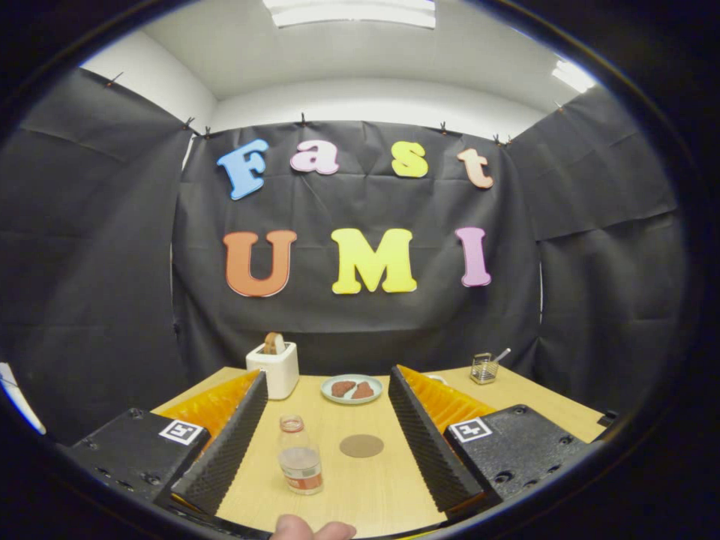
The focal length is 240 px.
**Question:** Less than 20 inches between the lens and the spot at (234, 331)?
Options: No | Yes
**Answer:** No

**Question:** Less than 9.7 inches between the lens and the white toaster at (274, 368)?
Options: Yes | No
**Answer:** No

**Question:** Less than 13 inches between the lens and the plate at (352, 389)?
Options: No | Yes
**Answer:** No

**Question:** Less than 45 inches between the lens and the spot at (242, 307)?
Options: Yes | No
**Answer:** Yes

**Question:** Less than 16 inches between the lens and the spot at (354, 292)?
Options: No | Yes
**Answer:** No

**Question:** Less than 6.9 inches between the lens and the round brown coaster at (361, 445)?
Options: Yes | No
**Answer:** No

